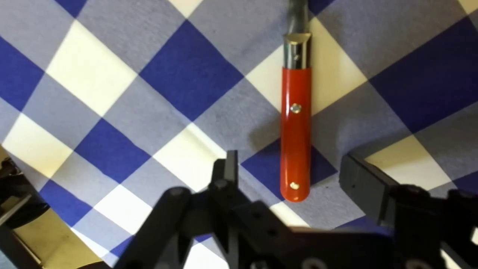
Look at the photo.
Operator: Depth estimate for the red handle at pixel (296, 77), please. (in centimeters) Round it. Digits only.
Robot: 13
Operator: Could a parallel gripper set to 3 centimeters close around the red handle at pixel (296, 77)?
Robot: yes
